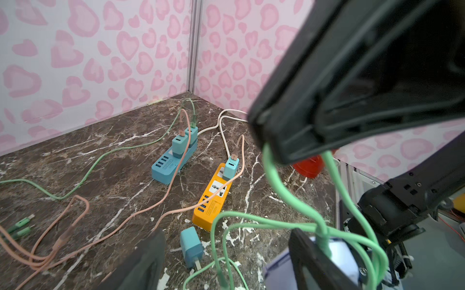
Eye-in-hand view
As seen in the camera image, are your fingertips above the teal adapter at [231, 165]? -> No.
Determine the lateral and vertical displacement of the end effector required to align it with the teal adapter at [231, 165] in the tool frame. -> The alignment correction needed for the teal adapter at [231, 165] in the tool frame is 10 mm to the right and 125 mm down.
